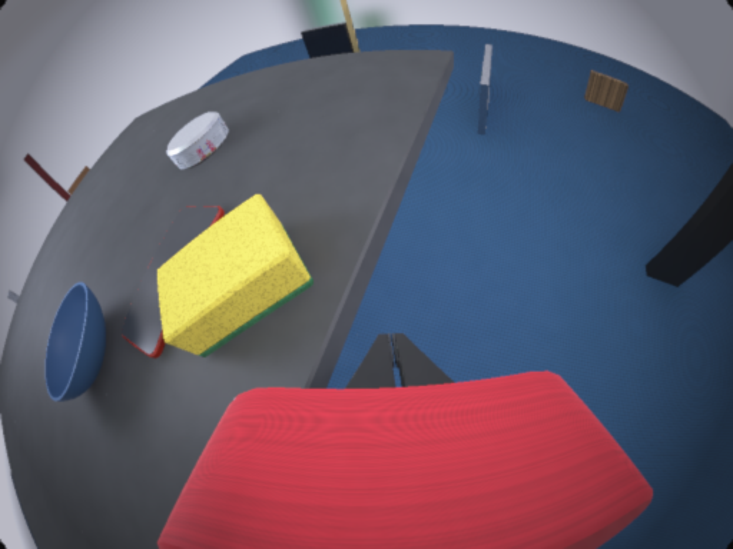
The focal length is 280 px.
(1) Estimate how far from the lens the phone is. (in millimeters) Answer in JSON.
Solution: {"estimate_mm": 192}
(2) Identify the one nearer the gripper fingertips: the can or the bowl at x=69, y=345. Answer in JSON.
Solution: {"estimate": "can"}
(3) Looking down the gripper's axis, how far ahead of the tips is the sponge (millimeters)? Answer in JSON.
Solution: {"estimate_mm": 8}
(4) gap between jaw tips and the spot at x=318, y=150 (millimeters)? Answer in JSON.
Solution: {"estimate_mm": 185}
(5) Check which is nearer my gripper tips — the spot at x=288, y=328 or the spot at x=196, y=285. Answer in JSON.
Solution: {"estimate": "spot at x=288, y=328"}
